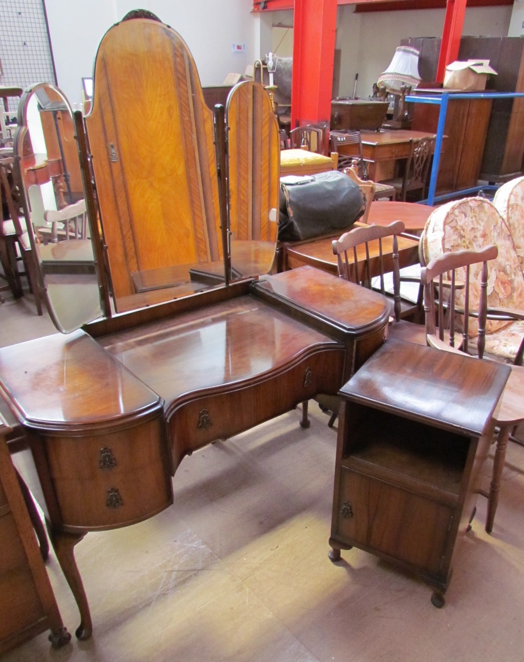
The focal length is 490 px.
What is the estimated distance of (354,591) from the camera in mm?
1612

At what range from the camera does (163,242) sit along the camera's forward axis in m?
1.61

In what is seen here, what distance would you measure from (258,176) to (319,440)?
4.03ft

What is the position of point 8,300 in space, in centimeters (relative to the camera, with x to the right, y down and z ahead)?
(-202, -24, 391)

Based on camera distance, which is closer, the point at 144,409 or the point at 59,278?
the point at 144,409

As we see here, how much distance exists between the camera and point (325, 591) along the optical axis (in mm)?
1605

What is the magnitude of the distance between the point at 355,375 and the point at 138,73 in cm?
109

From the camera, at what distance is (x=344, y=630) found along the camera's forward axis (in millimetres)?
1494

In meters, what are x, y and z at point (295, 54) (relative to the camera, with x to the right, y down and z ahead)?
(0.37, -3.04, 5.39)

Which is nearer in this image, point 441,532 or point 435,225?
point 441,532

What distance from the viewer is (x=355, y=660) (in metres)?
1.42

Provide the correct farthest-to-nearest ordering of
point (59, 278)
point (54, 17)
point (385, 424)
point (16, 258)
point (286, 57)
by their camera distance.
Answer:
point (286, 57)
point (54, 17)
point (16, 258)
point (385, 424)
point (59, 278)

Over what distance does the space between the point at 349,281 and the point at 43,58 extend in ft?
18.8

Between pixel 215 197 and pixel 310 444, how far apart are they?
1.22m

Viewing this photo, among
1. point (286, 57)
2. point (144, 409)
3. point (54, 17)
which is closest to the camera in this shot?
point (144, 409)

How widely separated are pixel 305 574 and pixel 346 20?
9803 mm

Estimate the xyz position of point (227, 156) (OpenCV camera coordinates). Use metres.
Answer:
(-0.11, -0.58, 1.64)

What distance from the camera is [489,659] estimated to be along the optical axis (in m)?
1.42

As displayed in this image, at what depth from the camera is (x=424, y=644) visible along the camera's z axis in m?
1.46

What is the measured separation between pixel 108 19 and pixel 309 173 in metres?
4.98

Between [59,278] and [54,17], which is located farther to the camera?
[54,17]

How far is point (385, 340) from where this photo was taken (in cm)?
173

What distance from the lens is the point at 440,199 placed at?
5945 mm
